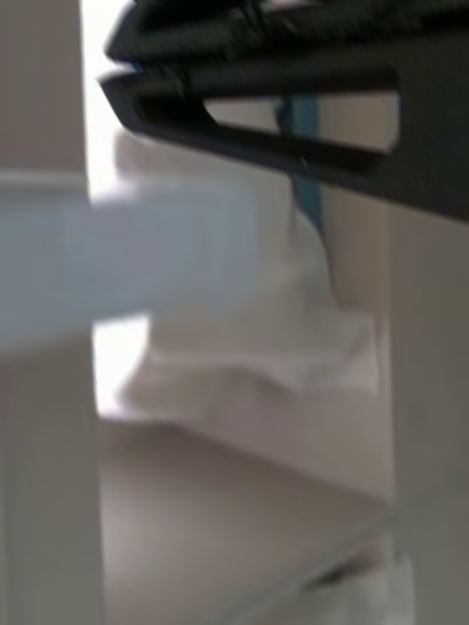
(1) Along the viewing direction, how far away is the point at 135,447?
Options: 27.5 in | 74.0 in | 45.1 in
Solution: 45.1 in
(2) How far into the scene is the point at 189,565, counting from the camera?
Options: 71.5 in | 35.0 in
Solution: 35.0 in
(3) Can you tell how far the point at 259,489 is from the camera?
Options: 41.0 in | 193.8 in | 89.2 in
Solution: 41.0 in
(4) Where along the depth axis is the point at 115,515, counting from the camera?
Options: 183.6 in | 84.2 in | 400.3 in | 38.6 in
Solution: 38.6 in
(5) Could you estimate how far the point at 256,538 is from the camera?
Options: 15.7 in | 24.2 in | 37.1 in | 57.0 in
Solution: 37.1 in
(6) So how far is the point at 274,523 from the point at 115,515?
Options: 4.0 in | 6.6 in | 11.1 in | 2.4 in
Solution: 6.6 in
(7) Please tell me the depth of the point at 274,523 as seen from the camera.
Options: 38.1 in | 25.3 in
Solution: 38.1 in
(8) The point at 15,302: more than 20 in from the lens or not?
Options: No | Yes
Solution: No
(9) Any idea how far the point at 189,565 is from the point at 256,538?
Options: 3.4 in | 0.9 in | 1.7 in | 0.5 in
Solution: 3.4 in
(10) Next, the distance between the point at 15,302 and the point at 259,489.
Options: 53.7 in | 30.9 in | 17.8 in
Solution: 30.9 in
